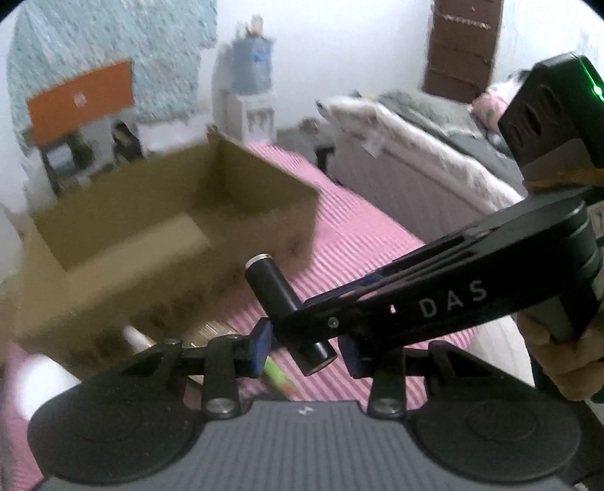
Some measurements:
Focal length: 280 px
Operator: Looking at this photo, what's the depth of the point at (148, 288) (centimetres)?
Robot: 18.6cm
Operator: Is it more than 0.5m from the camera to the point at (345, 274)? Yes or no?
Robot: No
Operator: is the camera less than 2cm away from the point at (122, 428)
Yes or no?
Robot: No
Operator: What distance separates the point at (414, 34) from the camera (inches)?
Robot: 75.3in
